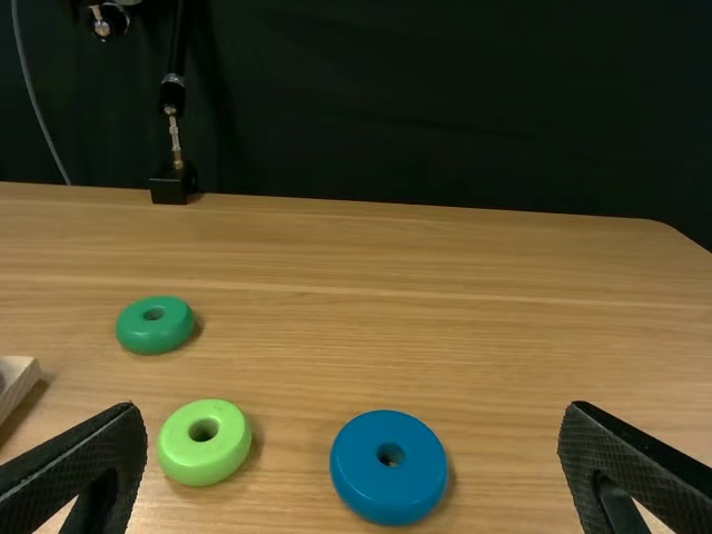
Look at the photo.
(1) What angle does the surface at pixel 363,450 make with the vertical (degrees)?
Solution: 90
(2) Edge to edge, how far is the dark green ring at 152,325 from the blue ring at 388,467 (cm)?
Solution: 15.1
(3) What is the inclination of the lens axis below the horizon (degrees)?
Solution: 31
